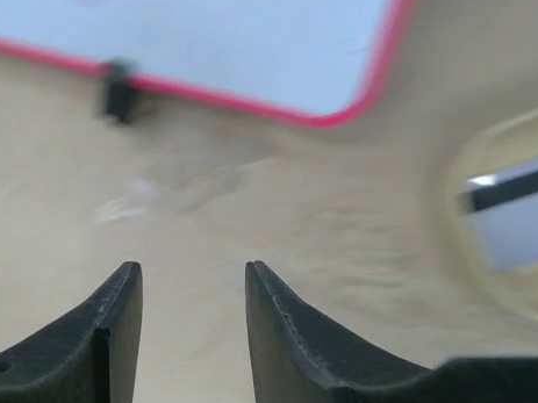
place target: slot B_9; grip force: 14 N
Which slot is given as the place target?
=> Slot B_9
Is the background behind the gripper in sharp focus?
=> No, it's blurry.
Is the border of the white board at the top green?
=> No, it's pink.
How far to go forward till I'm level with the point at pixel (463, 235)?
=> 9.0 centimetres.
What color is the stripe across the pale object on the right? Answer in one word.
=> Black
